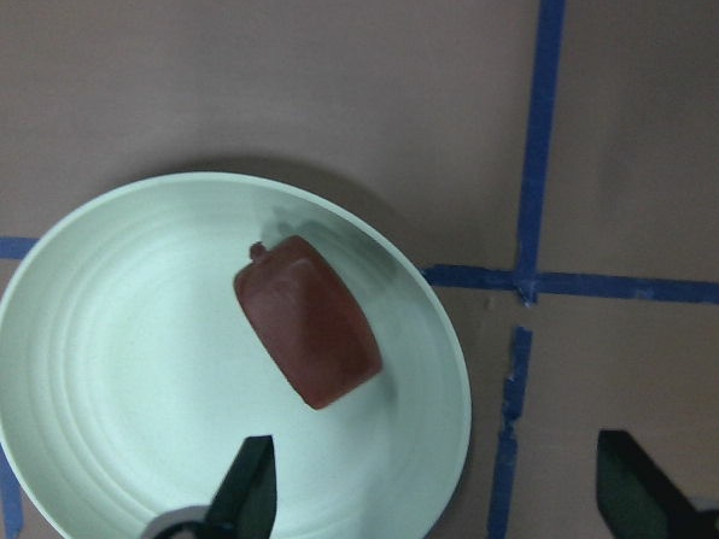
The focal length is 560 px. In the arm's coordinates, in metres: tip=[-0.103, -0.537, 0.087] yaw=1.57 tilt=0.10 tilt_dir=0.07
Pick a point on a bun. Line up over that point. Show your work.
Bun: at (308, 337)
Going straight down, the gripper lands at: (418, 346)
Offset right in the picture: about -0.042 m
Offset up in the picture: about 0.017 m
Picture right, in the arm's axes = (cos(yaw), sin(yaw)) = (cos(1.57), sin(1.57)) = (0.001, 1.000)
Picture up, in the arm's axes = (-sin(yaw), cos(yaw)) = (-1.000, 0.001)
Move = offset right * picture right + offset up * picture up = -0.042 * (0.001, 1.000) + 0.017 * (-1.000, 0.001) = (-0.017, -0.042) m
Target = tip + move = (-0.103, -0.537) + (-0.017, -0.042) = (-0.120, -0.579) m
Distance to move = sqrt((-0.017)^2 + (-0.042)^2) = 0.045 m
Already lined up (within 0.02 m)? 0.045 >= 0.02, so no
